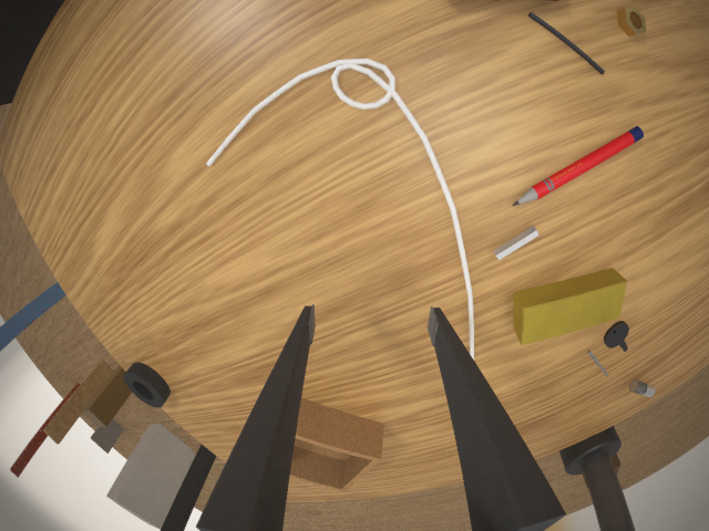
| line length the point at (562, 220) to the tray located at (337, 437) (cm) | 25.5 |
| distance from camera to the key located at (617, 335) (cm) | 20.7 |
| the block located at (567, 305) depth (cm) | 17.9 |
| the pen located at (582, 165)–the point at (379, 347) distance (cm) | 19.7 |
